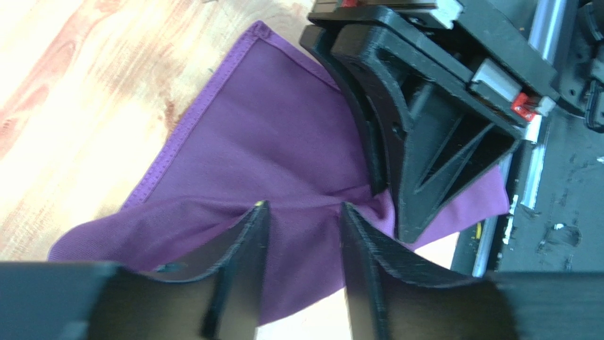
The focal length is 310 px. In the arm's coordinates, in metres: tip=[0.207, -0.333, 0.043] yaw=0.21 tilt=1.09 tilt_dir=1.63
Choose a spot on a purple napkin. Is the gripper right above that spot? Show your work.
Purple napkin: at (263, 144)
Where the gripper would land: (291, 215)
Error right in the image ≈ -0.017 m
Error up in the image ≈ 0.041 m
Image right, in the arm's axes = (cos(yaw), sin(yaw)) = (cos(0.21), sin(0.21)) = (0.978, 0.208)
Image up, in the arm's axes = (-sin(yaw), cos(yaw)) = (-0.208, 0.978)
Move = error right · image right + error up · image up = -0.017 · (0.978, 0.208) + 0.041 · (-0.208, 0.978) = (-0.025, 0.037) m
Target = tip + move = (0.207, -0.333) + (-0.025, 0.037) = (0.182, -0.296) m
Distance to move = √((-0.025)² + 0.037²) = 0.045 m
Lined up (within 0.02 m)? 0.045 ≥ 0.02, so no
